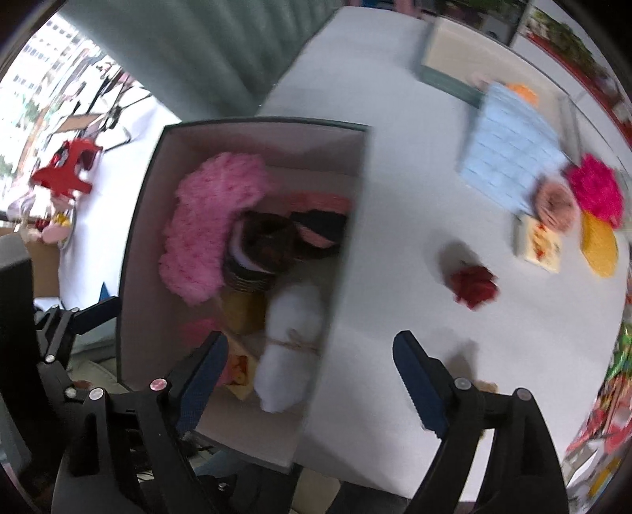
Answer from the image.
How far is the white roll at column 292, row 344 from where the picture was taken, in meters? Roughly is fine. 0.20 meters
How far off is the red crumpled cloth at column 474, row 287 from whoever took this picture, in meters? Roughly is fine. 0.21 meters
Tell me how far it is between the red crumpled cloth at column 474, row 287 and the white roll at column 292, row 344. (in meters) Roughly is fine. 0.19 meters
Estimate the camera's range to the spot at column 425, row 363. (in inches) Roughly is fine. 3 inches
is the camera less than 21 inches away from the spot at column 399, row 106 Yes
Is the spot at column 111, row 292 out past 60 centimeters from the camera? Yes
